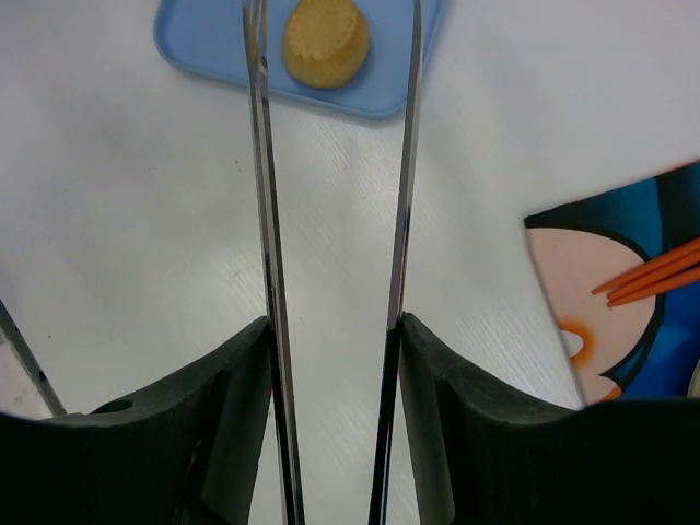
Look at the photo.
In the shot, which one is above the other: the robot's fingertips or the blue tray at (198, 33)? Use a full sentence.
The blue tray at (198, 33) appears above the robot's fingertips in the shot.
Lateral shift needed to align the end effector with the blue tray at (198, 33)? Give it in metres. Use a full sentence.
The side-to-side move that centers the gripper on the blue tray at (198, 33) is 0.118 m to the left.
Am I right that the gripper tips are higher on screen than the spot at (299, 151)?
No.
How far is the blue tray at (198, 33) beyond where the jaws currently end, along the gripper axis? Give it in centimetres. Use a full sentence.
The approach depth from the fingertips to the blue tray at (198, 33) is about 28.7 cm.
